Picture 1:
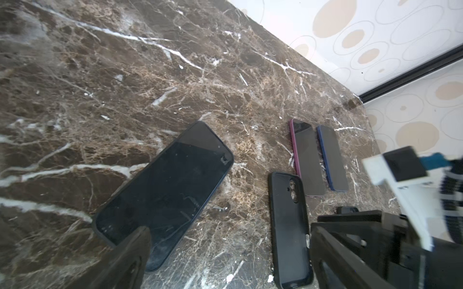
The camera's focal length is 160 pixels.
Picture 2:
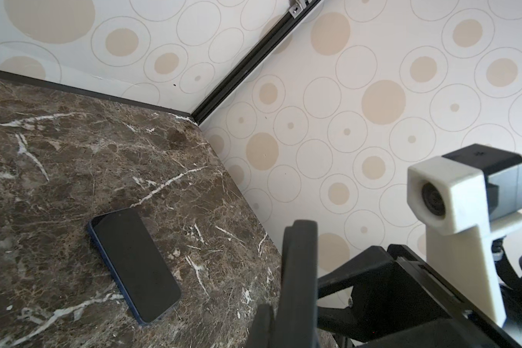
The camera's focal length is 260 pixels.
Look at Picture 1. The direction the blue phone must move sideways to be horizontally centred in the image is left.
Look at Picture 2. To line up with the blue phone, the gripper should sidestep left.
